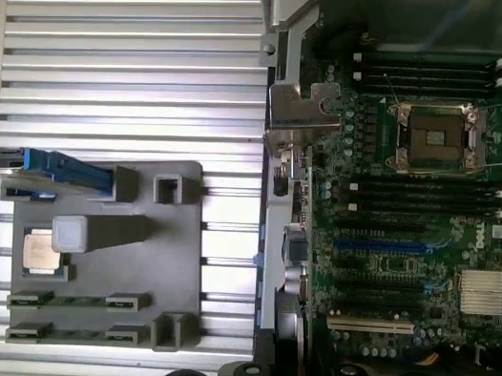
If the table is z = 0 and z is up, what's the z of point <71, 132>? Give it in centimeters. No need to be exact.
0cm.
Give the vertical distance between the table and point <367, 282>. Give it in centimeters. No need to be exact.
2cm.
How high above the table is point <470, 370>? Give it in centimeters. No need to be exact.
8cm.
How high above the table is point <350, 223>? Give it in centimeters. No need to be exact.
2cm.
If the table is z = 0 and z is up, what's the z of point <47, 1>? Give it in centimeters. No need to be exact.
0cm.
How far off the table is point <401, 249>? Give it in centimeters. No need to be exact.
2cm.
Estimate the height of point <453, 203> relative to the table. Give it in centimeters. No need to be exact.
2cm.
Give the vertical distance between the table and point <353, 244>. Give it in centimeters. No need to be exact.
2cm.
